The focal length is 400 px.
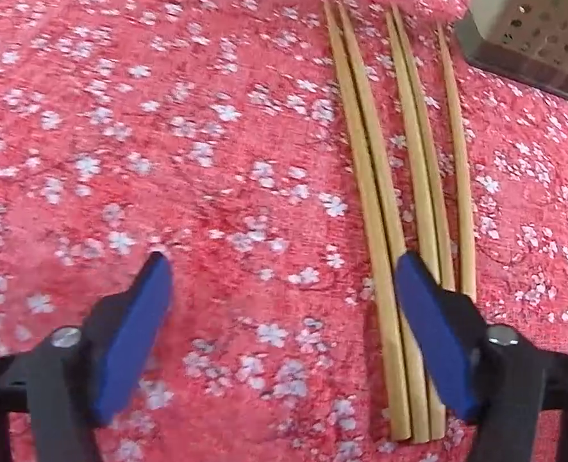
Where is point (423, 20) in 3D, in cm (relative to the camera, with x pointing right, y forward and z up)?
(11.2, 26.6, 16.2)

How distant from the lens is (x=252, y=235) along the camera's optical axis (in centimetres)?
16.7

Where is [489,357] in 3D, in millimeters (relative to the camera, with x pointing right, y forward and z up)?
(44, 74, -29)

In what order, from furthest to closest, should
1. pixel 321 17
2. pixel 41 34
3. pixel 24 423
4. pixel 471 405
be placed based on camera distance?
pixel 321 17
pixel 41 34
pixel 24 423
pixel 471 405

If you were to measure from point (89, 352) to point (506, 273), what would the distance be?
0.185m

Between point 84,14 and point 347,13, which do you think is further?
point 347,13

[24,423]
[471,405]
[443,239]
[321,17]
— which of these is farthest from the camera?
[321,17]

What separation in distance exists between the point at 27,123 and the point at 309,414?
0.190 meters

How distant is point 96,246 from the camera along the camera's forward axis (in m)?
0.151

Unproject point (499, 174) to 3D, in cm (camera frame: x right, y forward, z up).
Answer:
(12.6, 20.6, 2.9)

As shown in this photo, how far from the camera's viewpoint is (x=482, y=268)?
178mm

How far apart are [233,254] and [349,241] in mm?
51

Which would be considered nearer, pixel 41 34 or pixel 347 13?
pixel 41 34

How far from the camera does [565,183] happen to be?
214 mm

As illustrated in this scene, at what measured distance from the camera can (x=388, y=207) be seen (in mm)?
178

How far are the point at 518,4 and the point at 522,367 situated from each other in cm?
24.6

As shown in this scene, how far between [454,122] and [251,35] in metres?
0.136

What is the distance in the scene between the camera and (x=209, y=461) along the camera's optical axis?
12.4 centimetres

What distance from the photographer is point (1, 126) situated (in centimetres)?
16.4

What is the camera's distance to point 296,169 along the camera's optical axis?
0.184 m

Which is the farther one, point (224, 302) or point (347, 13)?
point (347, 13)

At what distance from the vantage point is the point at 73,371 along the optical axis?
6.8 cm

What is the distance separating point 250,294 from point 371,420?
0.070m
